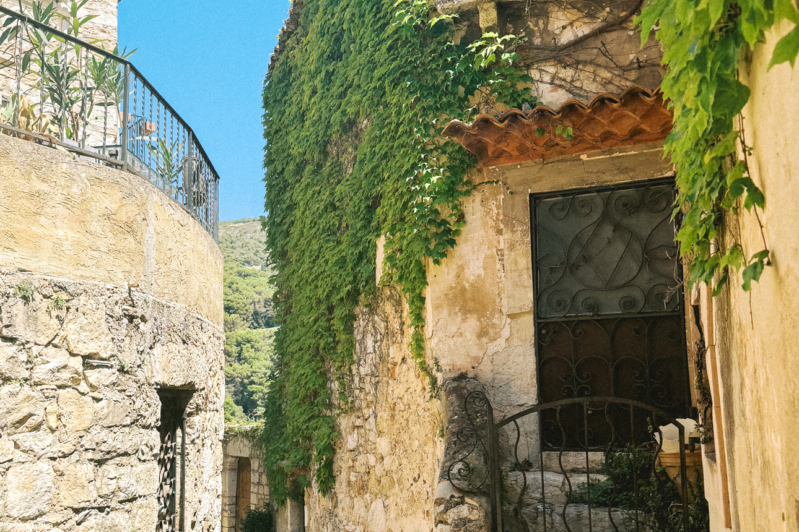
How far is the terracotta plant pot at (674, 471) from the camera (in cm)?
505.1
